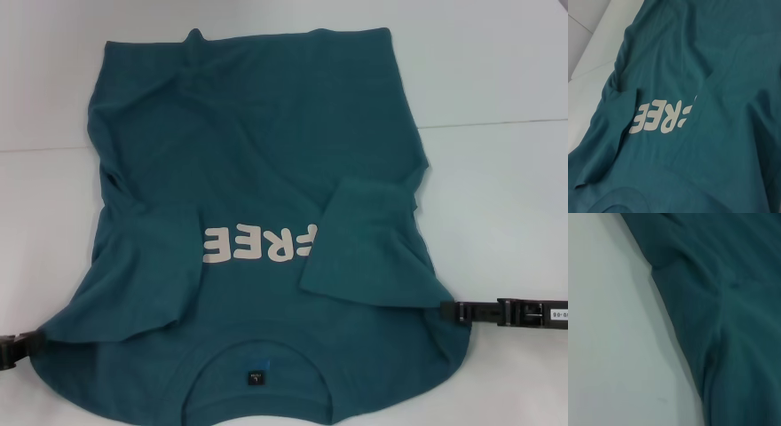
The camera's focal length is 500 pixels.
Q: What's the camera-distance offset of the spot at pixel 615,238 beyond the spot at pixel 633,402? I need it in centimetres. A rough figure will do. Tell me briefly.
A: Roughly 8 centimetres.
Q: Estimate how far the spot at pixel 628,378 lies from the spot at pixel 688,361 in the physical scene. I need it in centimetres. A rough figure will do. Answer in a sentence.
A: My estimate is 4 centimetres.
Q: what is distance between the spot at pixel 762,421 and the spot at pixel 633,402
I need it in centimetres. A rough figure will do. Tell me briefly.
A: Close to 7 centimetres.
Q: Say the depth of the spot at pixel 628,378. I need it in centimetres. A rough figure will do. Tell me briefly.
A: About 27 centimetres from the camera.
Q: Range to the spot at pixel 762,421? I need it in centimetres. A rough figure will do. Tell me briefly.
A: Approximately 26 centimetres.
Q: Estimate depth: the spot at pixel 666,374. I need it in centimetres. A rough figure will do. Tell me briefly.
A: Maybe 28 centimetres.
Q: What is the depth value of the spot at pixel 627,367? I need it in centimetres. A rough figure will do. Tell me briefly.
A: Depth: 27 centimetres.
